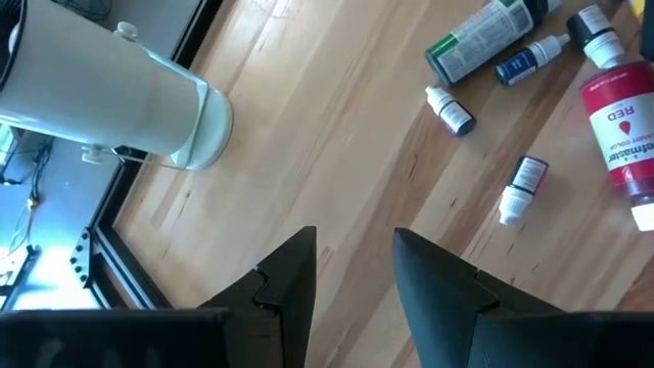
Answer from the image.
Operator: Is the larger red bottle at [618, 91] to the gripper's left or to its right?
Robot: right
Operator: how far up or down should you move the gripper, in its own frame, to line up on the larger red bottle at [618, 91]? Roughly is fine.
Robot: Just 4 cm up.
